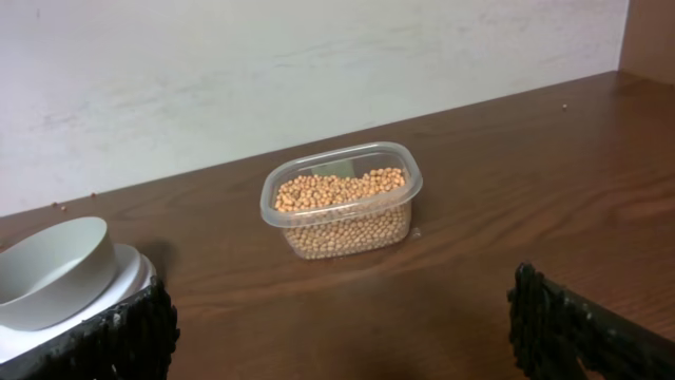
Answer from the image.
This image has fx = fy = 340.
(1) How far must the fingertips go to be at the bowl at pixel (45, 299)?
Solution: 304 millimetres.
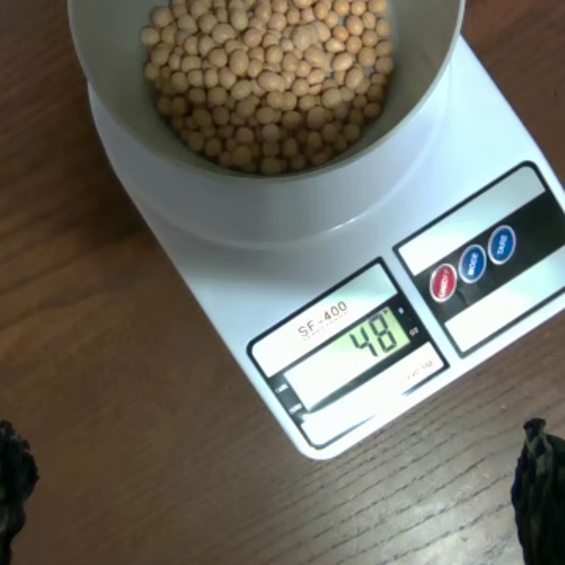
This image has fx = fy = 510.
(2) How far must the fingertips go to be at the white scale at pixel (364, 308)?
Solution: 124 millimetres.
